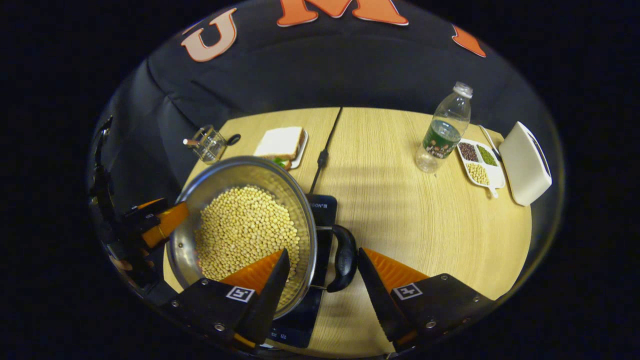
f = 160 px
How far away from the viewer does the spot at (368,98) sit? No need to be exact. Write numbers in words.
Seventeen inches.
Is the spot at (405,229) nearer the camera than the spot at (325,108) is? Answer yes or no.
Yes.
Tell me the distance between the camera and the spot at (326,74). No need to be exact. Write numbers in words.
Fourteen inches.
Length of the straight line joining the spot at (325,108) and the spot at (326,74)? No need to be exact. Write numbers in words.
Five inches.
Which is more close to camera, the spot at (440,130) or the spot at (344,260)?
The spot at (344,260).
I'd like to know the distance between the spot at (344,260) and the spot at (368,98). No need to be exact. Write numbers in words.
Twenty inches.
